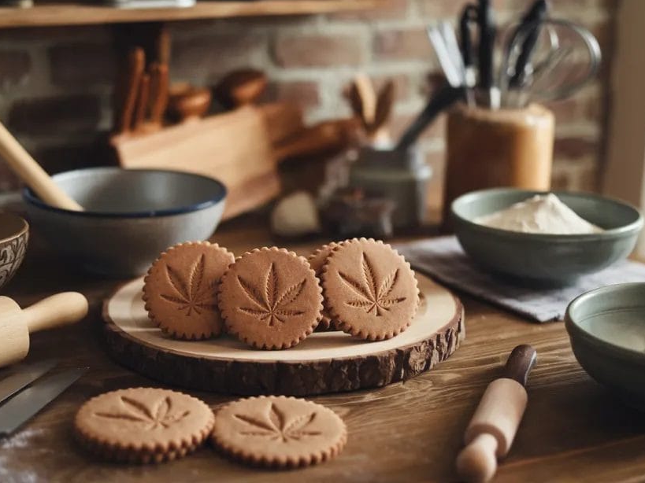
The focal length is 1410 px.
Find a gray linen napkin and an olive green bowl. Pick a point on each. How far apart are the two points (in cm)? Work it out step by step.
Gray linen napkin: at (513, 294), depth ≈ 135.8 cm
Olive green bowl: at (545, 248), depth ≈ 131.7 cm
Gap across the image ≈ 5.1 cm
Depth gap = 135.8 − 131.7 = 4.1 cm
Distance = √(gap across the image² + depth gap²) = √(5.1² + 4.1²) = 6.5 cm
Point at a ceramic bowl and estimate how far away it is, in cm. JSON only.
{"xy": [126, 217], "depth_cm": 131.9}
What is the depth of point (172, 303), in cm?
119.2
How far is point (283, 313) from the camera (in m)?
1.174
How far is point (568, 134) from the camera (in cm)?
194.4
